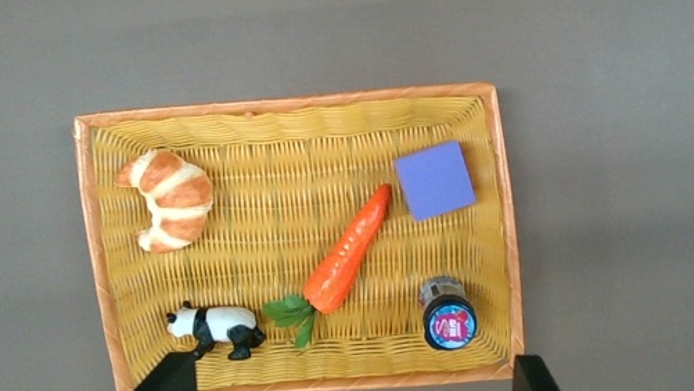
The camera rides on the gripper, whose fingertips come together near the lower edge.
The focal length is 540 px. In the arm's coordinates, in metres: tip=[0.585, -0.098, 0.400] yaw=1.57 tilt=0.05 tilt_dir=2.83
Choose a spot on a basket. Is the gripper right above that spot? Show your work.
Basket: at (292, 167)
Spot straight below the gripper: (373, 231)
Error right in the image ≈ -0.082 m
Error up in the image ≈ 0.066 m
Image right, in the arm's axes = (cos(yaw), sin(yaw)) = (cos(1.57), sin(1.57)) = (0.001, 1.000)
Image up, in the arm's axes = (-sin(yaw), cos(yaw)) = (-1.000, 0.001)
Move = error right × image right + error up × image up = -0.082 × (0.001, 1.000) + 0.066 × (-1.000, 0.001) = (-0.066, -0.082) m
Goal = tip + move = (0.585, -0.098) + (-0.066, -0.082) = (0.519, -0.180) m
Distance to move = √((-0.066)² + (-0.082)²) = 0.105 m
Lined up (within 0.02 m)? 0.105 ≥ 0.02, so no
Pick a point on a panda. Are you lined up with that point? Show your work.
Panda: at (209, 323)
Spot straight below the gripper: (373, 231)
Error right in the image ≈ -0.165 m
Error up in the image ≈ -0.089 m
Image right, in the arm's axes = (cos(yaw), sin(yaw)) = (cos(1.57), sin(1.57)) = (0.001, 1.000)
Image up, in the arm's axes = (-sin(yaw), cos(yaw)) = (-1.000, 0.001)
Move = error right × image right + error up × image up = -0.165 × (0.001, 1.000) + (-0.089) × (-1.000, 0.001) = (0.089, -0.165) m
Goal = tip + move = (0.585, -0.098) + (0.089, -0.165) = (0.674, -0.263) m
Distance to move = √(0.089² + (-0.165)²) = 0.187 m
Lined up (within 0.02 m)? 0.187 ≥ 0.02, so no
